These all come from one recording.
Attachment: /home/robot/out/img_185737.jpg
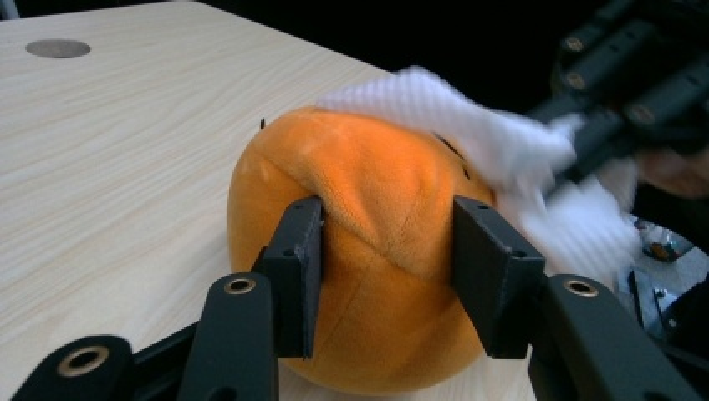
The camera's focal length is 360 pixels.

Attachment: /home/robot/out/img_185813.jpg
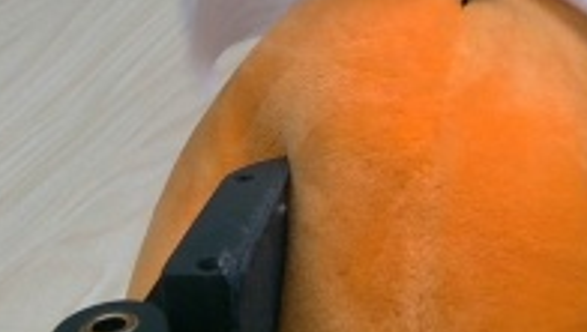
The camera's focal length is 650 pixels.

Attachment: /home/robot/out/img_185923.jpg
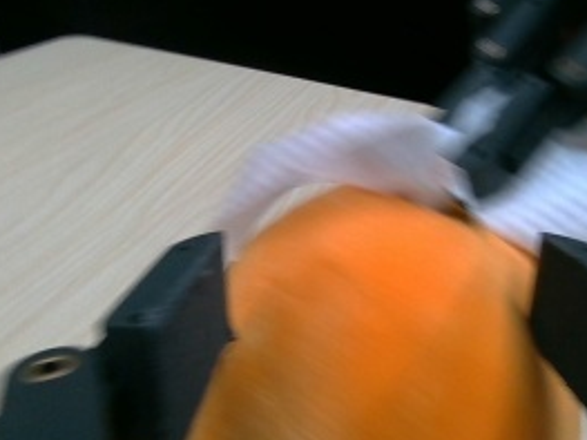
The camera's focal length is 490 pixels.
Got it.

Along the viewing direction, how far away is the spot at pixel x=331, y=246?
Estimated at 11.8 cm.
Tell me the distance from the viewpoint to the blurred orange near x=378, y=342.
The blurred orange near x=378, y=342 sits about 10.2 cm away.
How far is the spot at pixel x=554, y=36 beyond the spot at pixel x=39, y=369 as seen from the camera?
Depth difference is 7.9 cm.
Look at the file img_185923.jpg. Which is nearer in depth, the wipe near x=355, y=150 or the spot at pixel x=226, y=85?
I'd say the wipe near x=355, y=150.
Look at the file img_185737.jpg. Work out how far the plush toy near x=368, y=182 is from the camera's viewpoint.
Roughly 9.7 cm from the viewpoint.
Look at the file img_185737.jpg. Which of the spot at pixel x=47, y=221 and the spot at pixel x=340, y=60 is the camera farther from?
The spot at pixel x=340, y=60, it's more distant.
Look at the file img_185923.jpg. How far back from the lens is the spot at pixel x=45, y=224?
Around 30.0 cm.
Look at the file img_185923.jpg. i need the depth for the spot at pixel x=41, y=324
Close to 23.8 cm.
